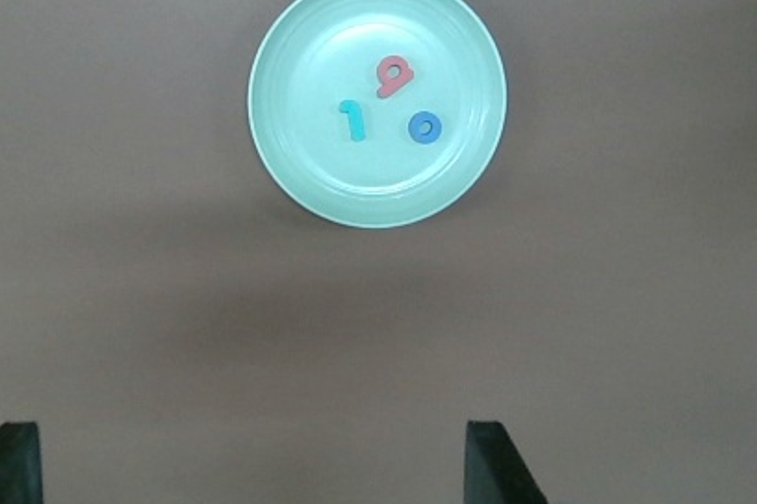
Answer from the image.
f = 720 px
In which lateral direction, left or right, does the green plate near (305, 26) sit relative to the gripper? Right.
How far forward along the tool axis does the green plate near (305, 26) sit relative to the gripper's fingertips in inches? 15.8 inches.
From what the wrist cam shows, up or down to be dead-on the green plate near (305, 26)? Up.
